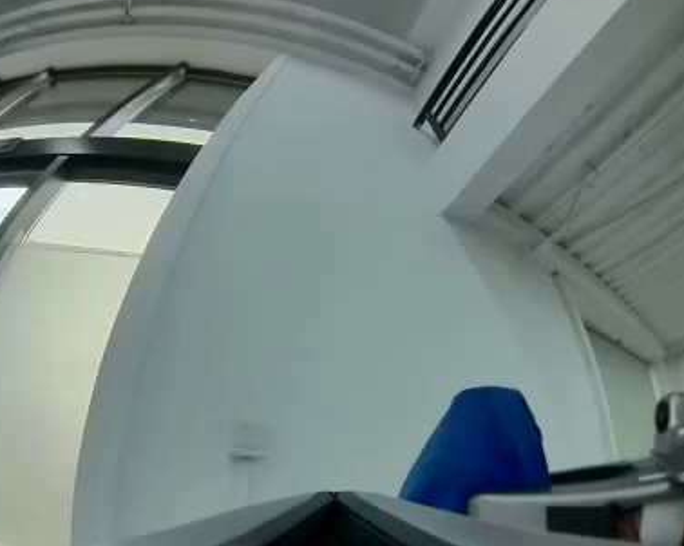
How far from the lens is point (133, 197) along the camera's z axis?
121.7cm

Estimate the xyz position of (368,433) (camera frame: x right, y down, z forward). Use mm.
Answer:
(70, 393, 596)

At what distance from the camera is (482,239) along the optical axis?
1.458 metres

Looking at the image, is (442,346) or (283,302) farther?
(442,346)

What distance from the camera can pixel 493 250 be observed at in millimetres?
1445

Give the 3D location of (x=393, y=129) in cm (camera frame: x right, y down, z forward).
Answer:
(36.4, -103.9, 195.1)

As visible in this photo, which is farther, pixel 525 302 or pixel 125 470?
pixel 525 302

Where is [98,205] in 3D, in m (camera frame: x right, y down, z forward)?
(-1.185, -0.417, 1.121)

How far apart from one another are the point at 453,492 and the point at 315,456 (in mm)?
521

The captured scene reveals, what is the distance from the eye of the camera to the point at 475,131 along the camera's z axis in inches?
50.68

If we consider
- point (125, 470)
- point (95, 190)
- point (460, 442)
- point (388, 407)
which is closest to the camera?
point (460, 442)

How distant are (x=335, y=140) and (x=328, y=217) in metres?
0.678

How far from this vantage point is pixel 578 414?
3.239 feet

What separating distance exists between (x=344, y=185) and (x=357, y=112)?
1.018 m

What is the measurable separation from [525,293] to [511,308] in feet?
0.838

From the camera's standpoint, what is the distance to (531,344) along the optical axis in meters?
1.107

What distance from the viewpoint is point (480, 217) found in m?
1.462

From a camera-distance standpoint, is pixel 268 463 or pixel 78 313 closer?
pixel 268 463

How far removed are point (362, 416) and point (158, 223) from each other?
81.9 cm

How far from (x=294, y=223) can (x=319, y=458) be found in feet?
2.439

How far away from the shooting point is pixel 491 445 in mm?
114

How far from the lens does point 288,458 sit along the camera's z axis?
49.5 centimetres

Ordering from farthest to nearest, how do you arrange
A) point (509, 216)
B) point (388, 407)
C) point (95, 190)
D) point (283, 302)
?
point (509, 216), point (95, 190), point (283, 302), point (388, 407)
